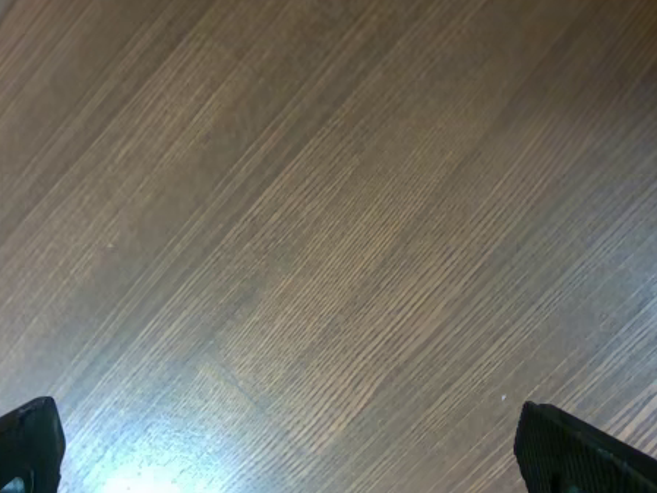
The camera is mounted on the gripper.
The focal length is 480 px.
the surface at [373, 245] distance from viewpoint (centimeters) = 30.8
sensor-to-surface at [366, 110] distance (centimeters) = 31.2
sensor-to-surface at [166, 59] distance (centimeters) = 33.1
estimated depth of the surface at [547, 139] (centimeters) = 29.8
